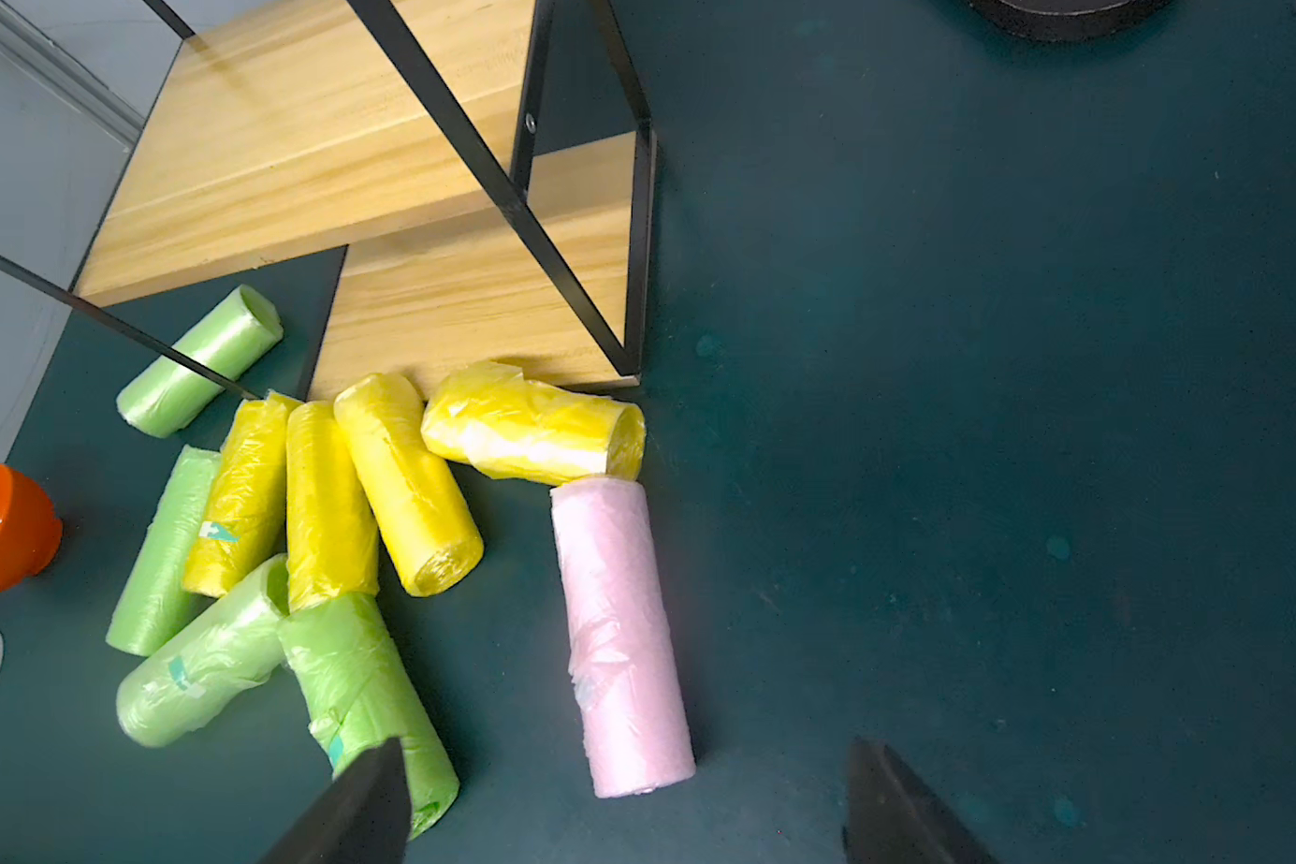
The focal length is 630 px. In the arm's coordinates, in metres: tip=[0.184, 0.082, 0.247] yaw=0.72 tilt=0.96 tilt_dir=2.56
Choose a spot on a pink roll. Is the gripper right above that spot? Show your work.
Pink roll: at (621, 655)
Spot straight below the gripper: (800, 769)
Gap right in the image ~ -0.072 m
Gap up in the image ~ 0.045 m
Image right, in the arm's axes = (cos(yaw), sin(yaw)) = (cos(0.72), sin(0.72)) = (0.752, 0.659)
Image up, in the arm's axes = (-sin(yaw), cos(yaw)) = (-0.659, 0.752)
Move = gap right * image right + gap up * image up = -0.072 * (0.752, 0.659) + 0.045 * (-0.659, 0.752) = (-0.084, -0.014) m
Target = tip + move = (0.184, 0.082) + (-0.084, -0.014) = (0.100, 0.068) m
Length of the move = sqrt((-0.084)**2 + (-0.014)**2) = 0.085 m
Lined up (within 0.02 m)? 0.085 >= 0.02, so no
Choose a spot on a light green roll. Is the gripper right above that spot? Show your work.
Light green roll: at (365, 706)
Spot straight below the gripper: (800, 769)
Gap right in the image ~ -0.220 m
Gap up in the image ~ 0.025 m
Image right, in the arm's axes = (cos(yaw), sin(yaw)) = (cos(0.72), sin(0.72)) = (0.752, 0.659)
Image up, in the arm's axes = (-sin(yaw), cos(yaw)) = (-0.659, 0.752)
Move = gap right * image right + gap up * image up = -0.220 * (0.752, 0.659) + 0.025 * (-0.659, 0.752) = (-0.182, -0.126) m
Target = tip + move = (0.184, 0.082) + (-0.182, -0.126) = (0.002, -0.044) m
Length of the move = sqrt((-0.182)**2 + (-0.126)**2) = 0.221 m
Lined up (within 0.02 m)? 0.221 >= 0.02, so no
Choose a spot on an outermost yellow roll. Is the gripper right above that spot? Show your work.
Outermost yellow roll: at (509, 425)
Spot straight below the gripper: (800, 769)
Gap right in the image ~ -0.141 m
Gap up in the image ~ 0.169 m
Image right, in the arm's axes = (cos(yaw), sin(yaw)) = (cos(0.72), sin(0.72)) = (0.752, 0.659)
Image up, in the arm's axes = (-sin(yaw), cos(yaw)) = (-0.659, 0.752)
Move = gap right * image right + gap up * image up = -0.141 * (0.752, 0.659) + 0.169 * (-0.659, 0.752) = (-0.217, 0.034) m
Target = tip + move = (0.184, 0.082) + (-0.217, 0.034) = (-0.033, 0.116) m
Length of the move = sqrt((-0.217)**2 + 0.034**2) = 0.220 m
Lined up (within 0.02 m)? 0.220 >= 0.02, so no
